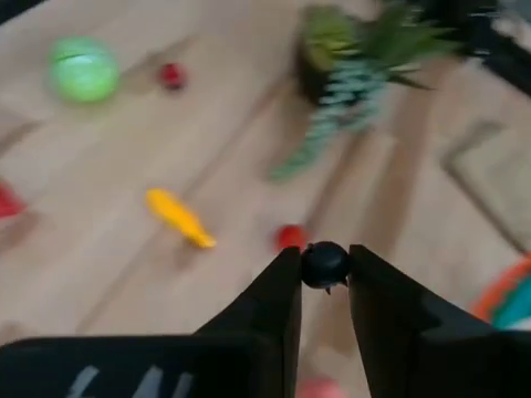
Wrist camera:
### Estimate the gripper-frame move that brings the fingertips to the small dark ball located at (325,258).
2 millimetres left; 5 millimetres up; 7 millimetres back

